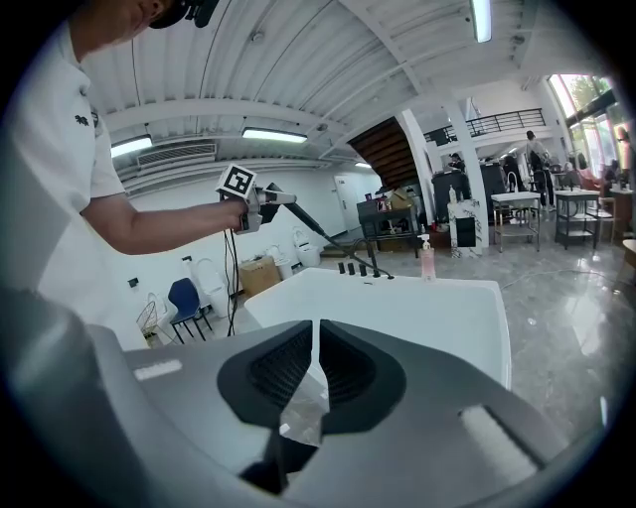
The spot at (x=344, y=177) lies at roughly 5015 mm from the camera.
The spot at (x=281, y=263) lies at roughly 2953 mm from the camera.
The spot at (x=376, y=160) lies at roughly 3673 mm from the camera.
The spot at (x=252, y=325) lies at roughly 1727 mm from the camera.
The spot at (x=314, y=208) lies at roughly 4160 mm from the camera.
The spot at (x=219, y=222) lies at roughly 303 mm from the camera.
